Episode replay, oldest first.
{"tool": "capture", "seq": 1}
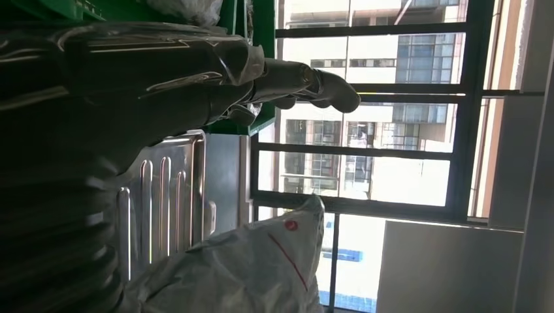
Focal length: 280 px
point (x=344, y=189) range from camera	3.07 meters.
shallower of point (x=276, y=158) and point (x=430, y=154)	Point (x=430, y=154).
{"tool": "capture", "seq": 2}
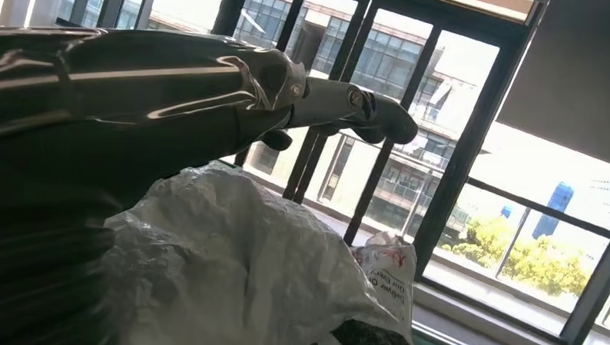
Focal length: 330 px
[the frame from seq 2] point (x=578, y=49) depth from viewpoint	2.40 meters.
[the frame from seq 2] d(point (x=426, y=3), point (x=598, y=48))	1.28 meters.
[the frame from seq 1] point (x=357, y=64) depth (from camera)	2.80 meters.
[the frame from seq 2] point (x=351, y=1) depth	2.78 meters.
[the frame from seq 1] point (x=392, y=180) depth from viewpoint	2.92 meters.
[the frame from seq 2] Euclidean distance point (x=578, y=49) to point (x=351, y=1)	1.76 meters.
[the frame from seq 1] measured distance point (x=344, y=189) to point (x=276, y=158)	0.83 meters.
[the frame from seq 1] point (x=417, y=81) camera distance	2.68 meters.
